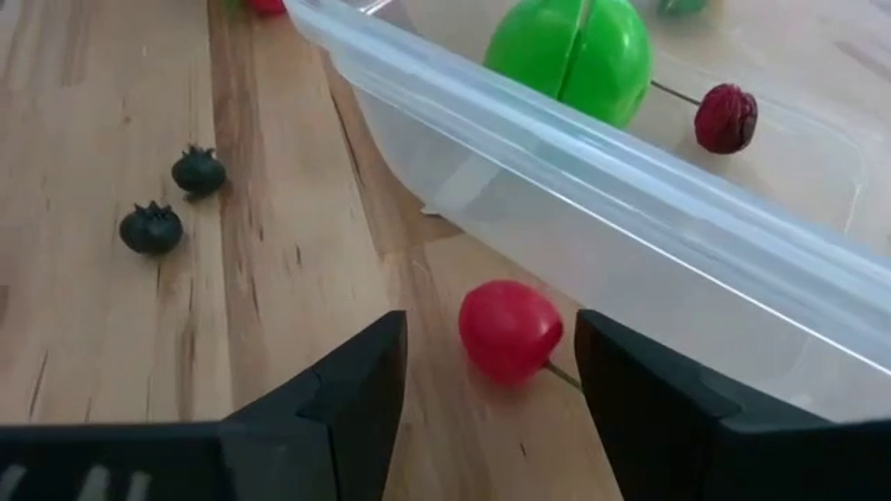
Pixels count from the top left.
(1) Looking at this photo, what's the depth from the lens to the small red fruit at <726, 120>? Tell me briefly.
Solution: Its depth is about 14.9 cm.
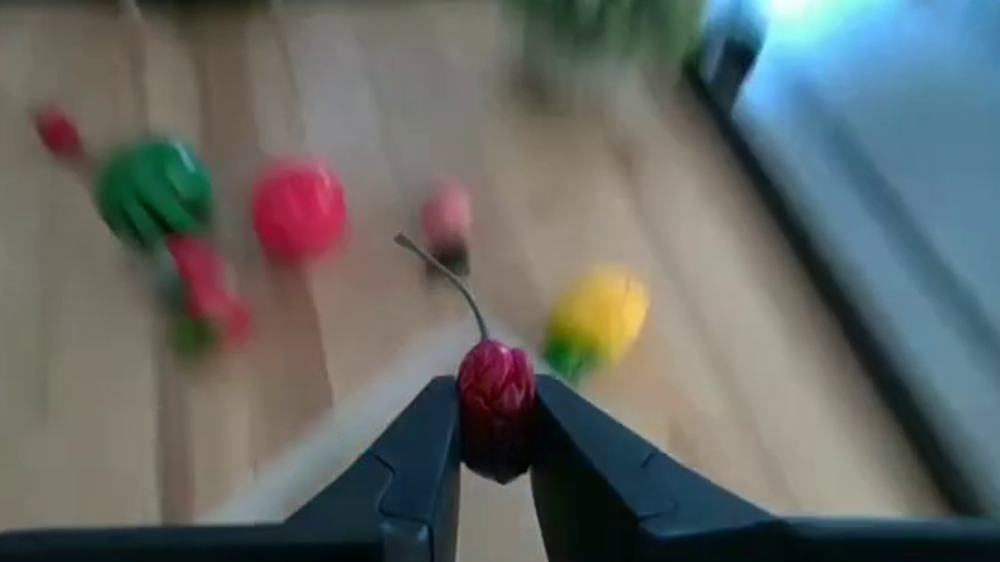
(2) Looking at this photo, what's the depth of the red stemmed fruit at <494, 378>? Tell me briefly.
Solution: Its depth is about 10.1 cm.
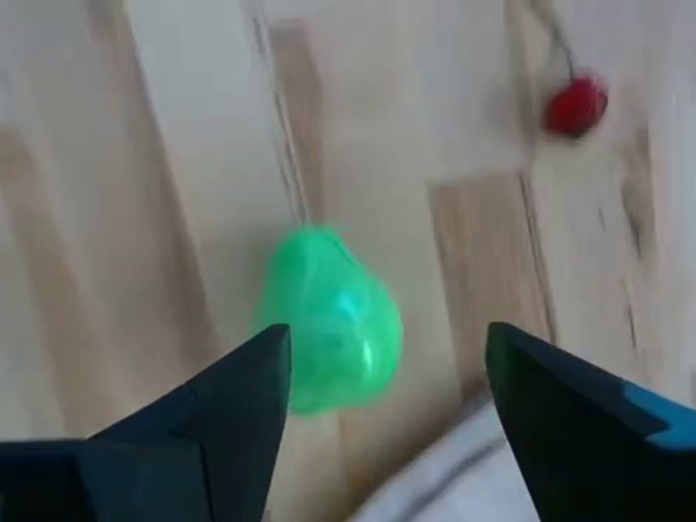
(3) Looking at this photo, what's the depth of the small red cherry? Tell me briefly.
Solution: Its depth is about 16.8 cm.
